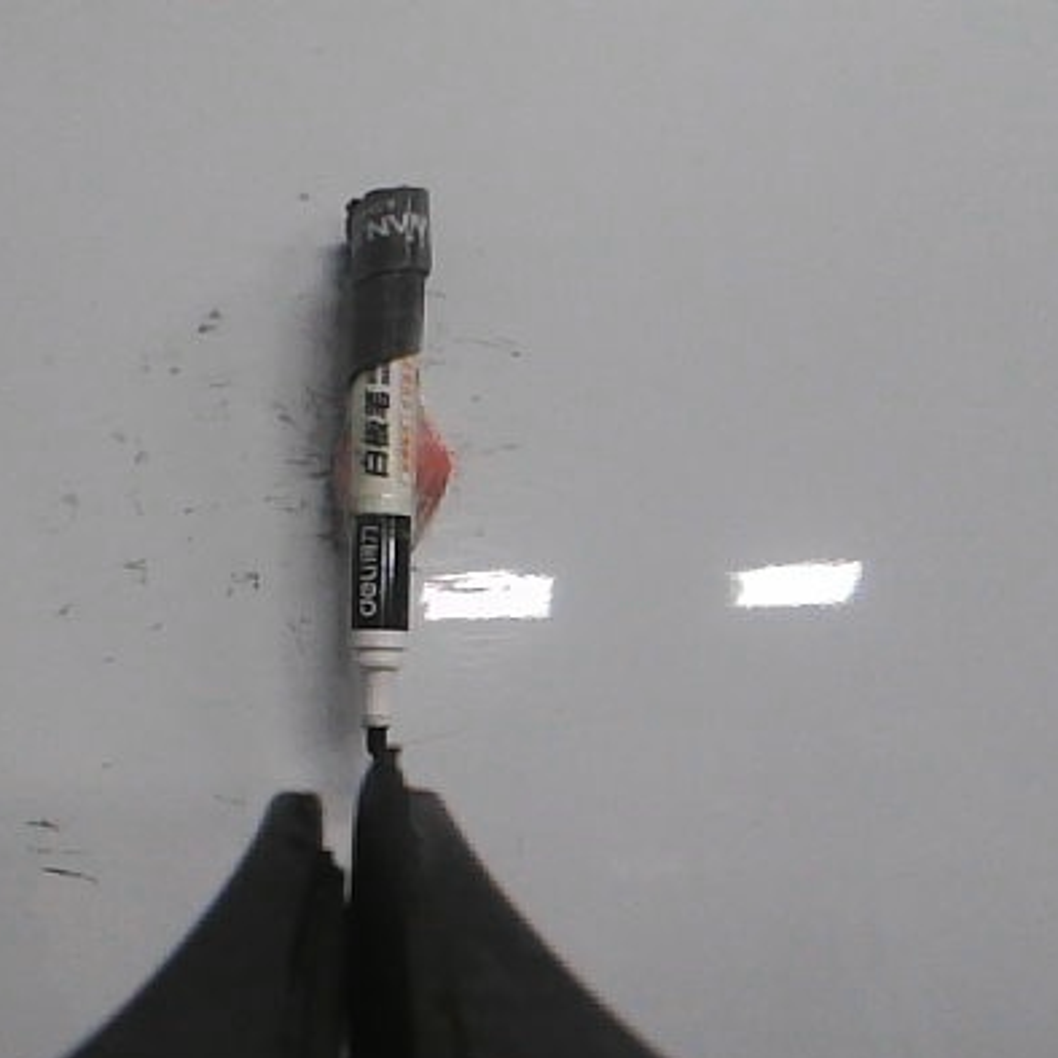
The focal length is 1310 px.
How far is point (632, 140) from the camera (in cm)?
35.3
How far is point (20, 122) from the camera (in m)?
0.345
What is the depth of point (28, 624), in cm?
33.8
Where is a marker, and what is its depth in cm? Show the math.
Location: (393, 216)
Edge pixels: (389, 189), (389, 726)
Apparent size = 726 − 189 = 537 px
Real size ≈ 13.1 cm
Depth = focal length × real size / apparent size = 1310 × 13.1 / 537 = 32.0 cm
